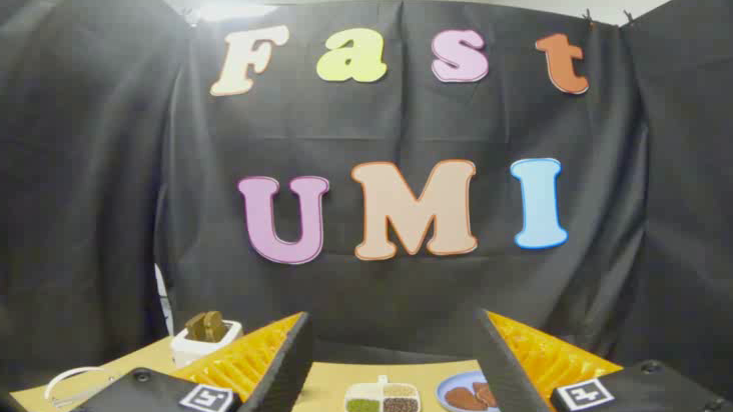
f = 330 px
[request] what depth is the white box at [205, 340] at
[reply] The z-distance from the camera to the white box at [205, 340] is 57.6cm.
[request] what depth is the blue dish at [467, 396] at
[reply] The z-distance from the camera to the blue dish at [467, 396] is 57.3cm.
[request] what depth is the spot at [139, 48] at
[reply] The z-distance from the camera to the spot at [139, 48] is 79.1cm.
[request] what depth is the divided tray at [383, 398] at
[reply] The z-distance from the camera to the divided tray at [383, 398] is 60.3cm.
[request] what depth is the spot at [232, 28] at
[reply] The z-distance from the camera to the spot at [232, 28] is 105.0cm.
